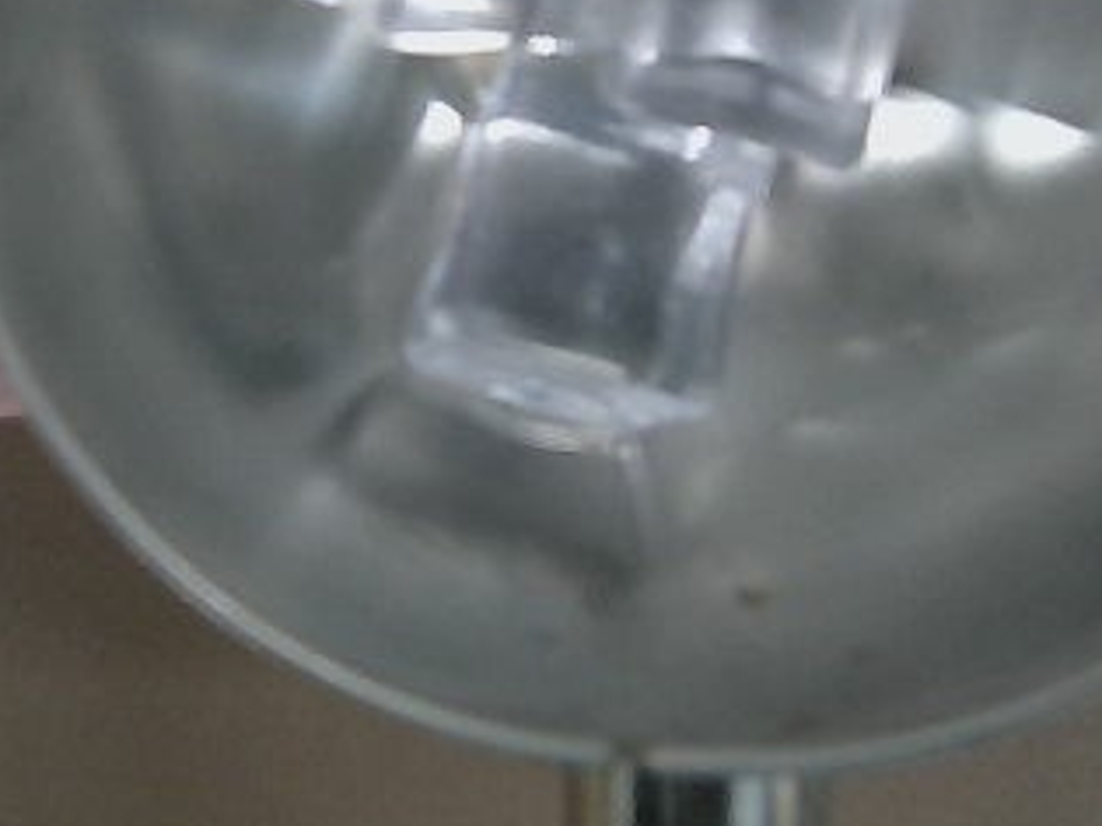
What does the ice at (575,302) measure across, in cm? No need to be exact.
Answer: 2 cm
